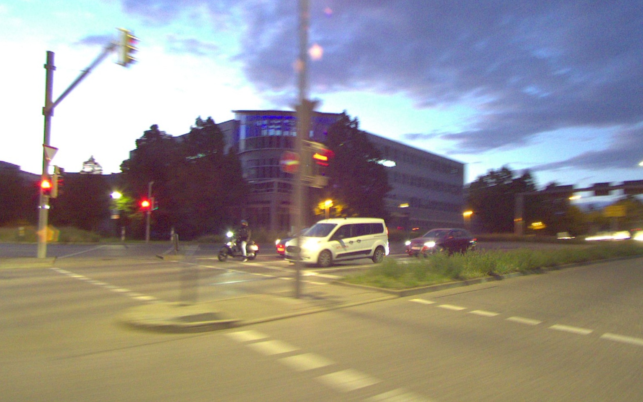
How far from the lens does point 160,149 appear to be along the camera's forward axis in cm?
4281

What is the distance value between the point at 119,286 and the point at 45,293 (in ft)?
4.78

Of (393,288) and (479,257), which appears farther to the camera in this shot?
(479,257)

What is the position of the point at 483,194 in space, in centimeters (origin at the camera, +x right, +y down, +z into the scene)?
(3088, -114, 7847)

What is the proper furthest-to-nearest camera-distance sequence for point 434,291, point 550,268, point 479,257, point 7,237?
point 7,237
point 550,268
point 479,257
point 434,291

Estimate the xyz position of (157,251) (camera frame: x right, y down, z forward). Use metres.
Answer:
(-8.54, 2.55, 21.38)

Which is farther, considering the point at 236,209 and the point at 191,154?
the point at 236,209

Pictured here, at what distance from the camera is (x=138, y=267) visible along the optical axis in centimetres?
1417

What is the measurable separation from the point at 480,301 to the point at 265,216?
45.8 metres

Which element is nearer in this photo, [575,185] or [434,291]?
[434,291]

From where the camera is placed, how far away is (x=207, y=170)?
41233mm

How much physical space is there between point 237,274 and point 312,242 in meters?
3.70

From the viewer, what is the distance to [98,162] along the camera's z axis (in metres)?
57.2

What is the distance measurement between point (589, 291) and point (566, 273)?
4.31 m

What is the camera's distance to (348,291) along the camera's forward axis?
936 centimetres

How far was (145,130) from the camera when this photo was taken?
142ft

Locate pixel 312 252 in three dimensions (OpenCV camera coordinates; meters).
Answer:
(-0.34, 1.80, 15.01)

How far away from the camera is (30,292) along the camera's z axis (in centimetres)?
898

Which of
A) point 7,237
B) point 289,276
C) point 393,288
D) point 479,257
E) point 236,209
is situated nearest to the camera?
point 393,288

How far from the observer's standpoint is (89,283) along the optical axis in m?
10.3

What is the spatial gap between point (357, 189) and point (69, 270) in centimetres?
2896

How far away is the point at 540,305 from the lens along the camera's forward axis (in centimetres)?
809

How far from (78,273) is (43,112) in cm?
778
